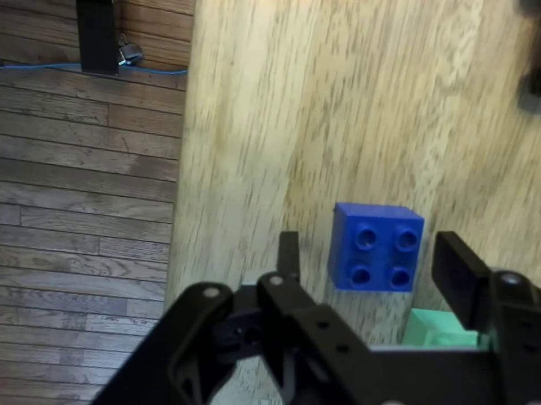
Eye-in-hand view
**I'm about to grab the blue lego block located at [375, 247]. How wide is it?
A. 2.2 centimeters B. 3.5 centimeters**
B

